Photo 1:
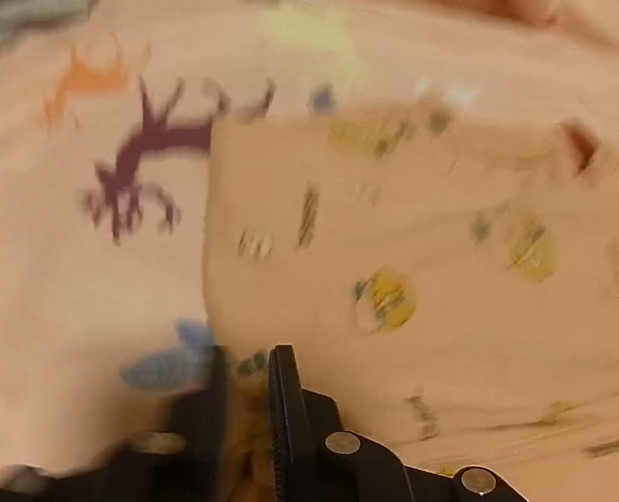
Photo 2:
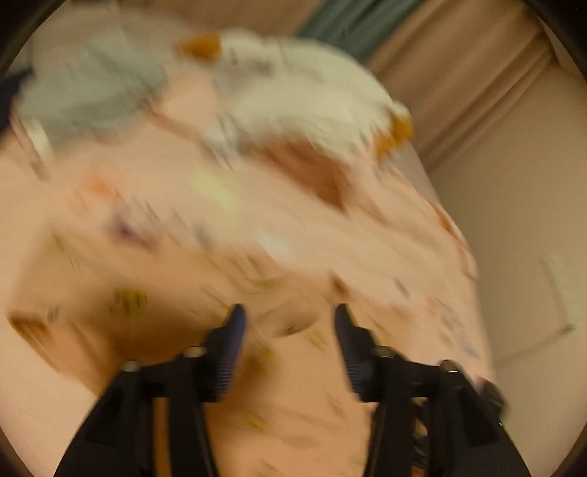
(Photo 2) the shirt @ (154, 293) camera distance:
17.6 centimeters.
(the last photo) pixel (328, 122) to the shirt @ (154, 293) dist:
32.1 centimeters.
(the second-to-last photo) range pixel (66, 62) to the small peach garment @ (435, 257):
24.2 centimeters.
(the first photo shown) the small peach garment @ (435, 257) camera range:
18.2 centimeters.
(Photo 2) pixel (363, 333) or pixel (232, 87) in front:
Pixel (363, 333).
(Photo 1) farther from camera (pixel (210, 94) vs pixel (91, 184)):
Pixel (210, 94).
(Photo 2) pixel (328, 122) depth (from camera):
30.1 centimeters.
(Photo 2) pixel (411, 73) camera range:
76.2 centimeters.
